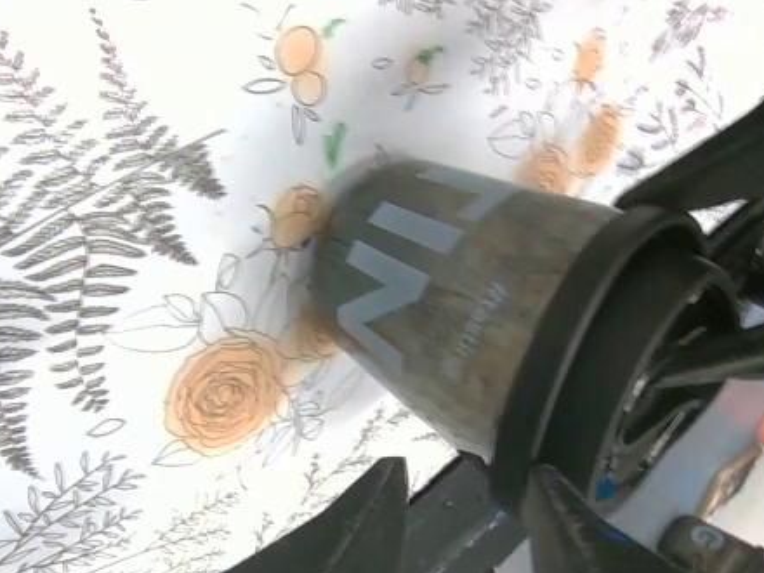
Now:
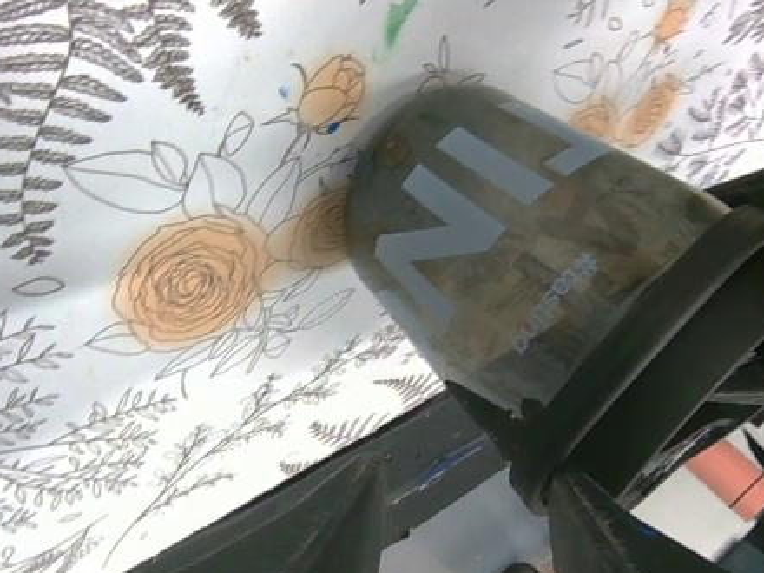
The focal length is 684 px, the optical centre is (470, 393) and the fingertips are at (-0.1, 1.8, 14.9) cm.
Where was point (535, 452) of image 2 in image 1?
[504, 466]
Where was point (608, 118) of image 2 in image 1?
[557, 159]
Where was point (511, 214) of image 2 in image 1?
[432, 264]
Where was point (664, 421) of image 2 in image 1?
[602, 417]
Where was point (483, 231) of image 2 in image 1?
[413, 284]
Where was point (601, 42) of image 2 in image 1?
[524, 101]
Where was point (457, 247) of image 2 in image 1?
[395, 302]
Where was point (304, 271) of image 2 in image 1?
[317, 362]
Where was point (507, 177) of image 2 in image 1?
[426, 234]
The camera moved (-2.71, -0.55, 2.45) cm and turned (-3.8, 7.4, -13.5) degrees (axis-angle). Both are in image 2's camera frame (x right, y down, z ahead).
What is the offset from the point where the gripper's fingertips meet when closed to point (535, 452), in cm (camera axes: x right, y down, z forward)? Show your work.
In image 1: (504, 466)
Lens distortion: small
Without the rotation = (504, 466) rotated by (3.8, -7.4, 13.5) degrees = (404, 416)
Parallax in x = 404 - 535 = -131 px
Pixels from centre = 404 - 470 = -66 px
Depth = (focal length · move right - pixels from centre · move ahead) / parallax = (684 · (-2.71) - (-66) · 2.45) / (-131) = (-1853.64 - (-161.7)) / (-131) = -1691.94 / (-131) = 12.9 cm
Right of the camera = (x - centre x) · depth / focal length = (535 - 470) · 12.9 / 684 = 1.2 cm
Down from the camera = (y - centre y) · depth / focal length = (452 - 393) · 12.9 / 684 = 1.1 cm
Offset = (right, down, depth) - fingertips = (1.2, 1.1, 12.9) - (-0.1, 1.8, 14.9) = (1.3, -0.7, -2.0) cm
Between the fingers? no
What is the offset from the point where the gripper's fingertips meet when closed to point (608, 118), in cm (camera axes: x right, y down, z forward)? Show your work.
In image 1: (557, 159)
Lens distortion: small
Without the rotation = (557, 159) rotated by (3.8, -7.4, 13.5) degrees = (528, 128)
Parallax in x = 528 - 608 = -80 px
Pixels from centre = 528 - 470 = 58 px
Depth = (focal length · move right - pixels from centre · move ahead) / parallax = (684 · (-2.71) - 58 · 2.45) / (-80) = (-1853.64 - 142.1) / (-80) = -1995.74 / (-80) = 24.9 cm
Right of the camera = (x - centre x) · depth / focal length = (608 - 470) · 24.9 / 684 = 5.0 cm
Down from the camera = (y - centre y) · depth / focal length = (118 - 393) · 24.9 / 684 = -10.0 cm
Offset = (right, down, depth) - fingertips = (5.0, -10.0, 24.9) - (-0.1, 1.8, 14.9) = (5.1, -11.8, 10.0) cm
Between the fingers? no
